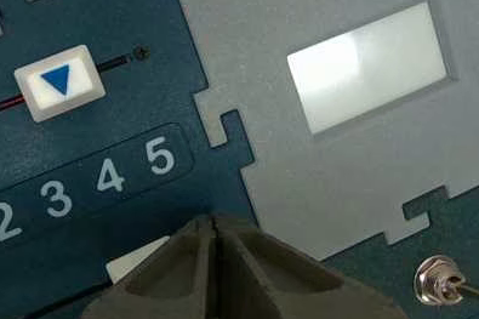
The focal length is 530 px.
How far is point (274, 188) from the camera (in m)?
0.154
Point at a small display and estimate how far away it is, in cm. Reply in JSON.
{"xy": [369, 67], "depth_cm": 15.7}
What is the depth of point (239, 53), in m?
0.147
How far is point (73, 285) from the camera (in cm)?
14.4
